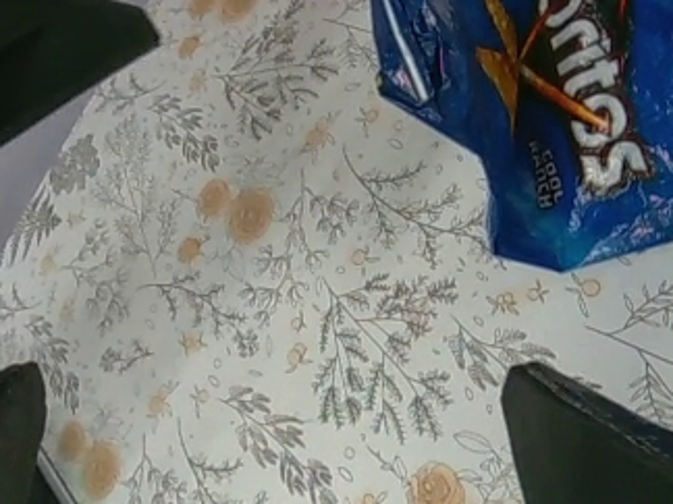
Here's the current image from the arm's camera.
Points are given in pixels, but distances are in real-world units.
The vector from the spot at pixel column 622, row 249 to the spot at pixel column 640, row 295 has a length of 2.2 cm.
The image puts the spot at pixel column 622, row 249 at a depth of 37.9 cm.
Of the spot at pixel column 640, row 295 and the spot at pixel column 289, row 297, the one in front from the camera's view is the spot at pixel column 640, row 295.
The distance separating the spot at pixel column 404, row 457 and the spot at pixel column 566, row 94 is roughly 19.4 cm.
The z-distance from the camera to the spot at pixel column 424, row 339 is 42.9 cm.
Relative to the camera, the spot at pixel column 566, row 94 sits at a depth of 39.3 cm.
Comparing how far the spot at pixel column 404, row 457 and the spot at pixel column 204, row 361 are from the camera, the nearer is the spot at pixel column 404, row 457.
